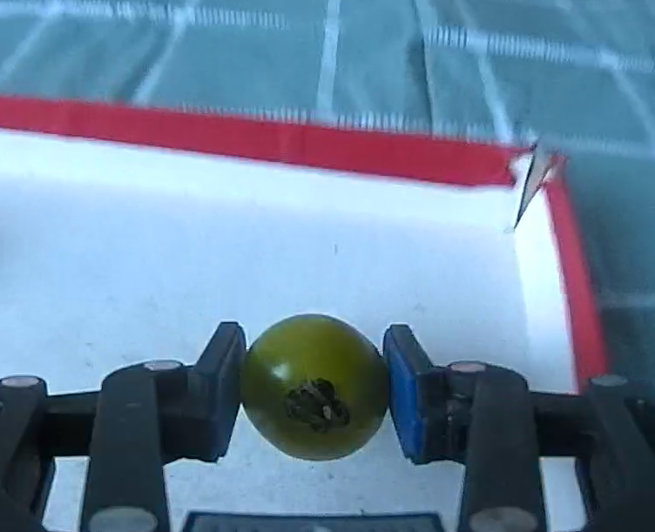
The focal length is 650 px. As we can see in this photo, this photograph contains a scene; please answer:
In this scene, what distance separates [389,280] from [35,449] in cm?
15.7

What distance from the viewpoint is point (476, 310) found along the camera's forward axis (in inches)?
8.47

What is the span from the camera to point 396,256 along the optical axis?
0.750 ft

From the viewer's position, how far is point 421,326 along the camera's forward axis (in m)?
0.209

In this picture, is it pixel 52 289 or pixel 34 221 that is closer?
pixel 52 289

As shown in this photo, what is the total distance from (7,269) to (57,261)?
0.019 m

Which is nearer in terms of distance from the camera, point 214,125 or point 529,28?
point 214,125

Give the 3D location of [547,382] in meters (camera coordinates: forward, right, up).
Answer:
(0.186, 0.066, -0.036)

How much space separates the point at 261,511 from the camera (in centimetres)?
16.2

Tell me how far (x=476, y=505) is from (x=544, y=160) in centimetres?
18.3

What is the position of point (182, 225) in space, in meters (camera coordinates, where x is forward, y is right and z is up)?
(0.231, -0.053, 0.014)

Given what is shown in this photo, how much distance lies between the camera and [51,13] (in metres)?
0.367

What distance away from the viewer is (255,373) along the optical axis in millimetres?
127

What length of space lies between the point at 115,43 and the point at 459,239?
231 mm

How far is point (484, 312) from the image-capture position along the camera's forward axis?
8.45 inches

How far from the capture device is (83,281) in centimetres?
21.0

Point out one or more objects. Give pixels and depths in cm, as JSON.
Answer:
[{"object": "red tray", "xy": [179, 129], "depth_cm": 23.6}, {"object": "small round green fruit", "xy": [312, 385], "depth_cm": 12.3}]
